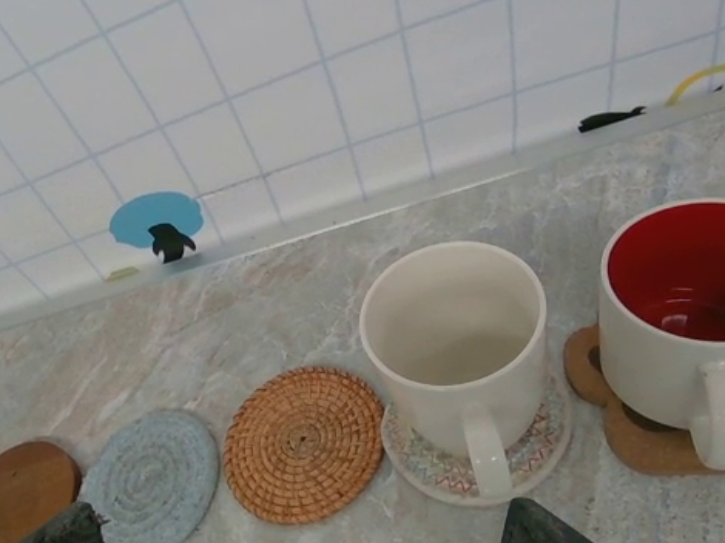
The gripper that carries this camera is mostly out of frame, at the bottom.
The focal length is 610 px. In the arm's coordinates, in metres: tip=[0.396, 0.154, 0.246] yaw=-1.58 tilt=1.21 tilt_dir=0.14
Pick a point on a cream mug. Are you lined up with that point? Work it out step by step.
Cream mug: at (455, 327)
Spot straight below the gripper: below the picture
Offset right in the picture ~ 0.021 m
Offset up in the picture ~ 0.175 m
Picture right, in the arm's axes = (cos(yaw), sin(yaw)) = (cos(-1.58), sin(-1.58)) = (-0.009, -1.000)
Picture up, in the arm's axes = (-sin(yaw), cos(yaw)) = (1.000, -0.009)
Move = offset right * picture right + offset up * picture up = 0.021 * (-0.009, -1.000) + 0.175 * (1.000, -0.009) = (0.175, -0.023) m
Goal = tip + move = (0.396, 0.154) + (0.175, -0.023) = (0.571, 0.131) m
Length of the move = sqrt(0.175**2 + (-0.023)**2) = 0.177 m
Lined up (within 0.02 m)? 0.177 >= 0.02, so no
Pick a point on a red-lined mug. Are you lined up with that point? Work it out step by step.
Red-lined mug: at (693, 307)
Spot straight below the gripper: below the picture
Offset right in the picture ~ 0.145 m
Offset up in the picture ~ 0.183 m
Picture right, in the arm's axes = (cos(yaw), sin(yaw)) = (cos(-1.58), sin(-1.58)) = (-0.009, -1.000)
Picture up, in the arm's axes = (-sin(yaw), cos(yaw)) = (1.000, -0.009)
Move = offset right * picture right + offset up * picture up = 0.145 * (-0.009, -1.000) + 0.183 * (1.000, -0.009) = (0.182, -0.147) m
Goal = tip + move = (0.396, 0.154) + (0.182, -0.147) = (0.578, 0.007) m
Length of the move = sqrt(0.182**2 + (-0.147)**2) = 0.234 m
Lined up (within 0.02 m)? 0.234 >= 0.02, so no
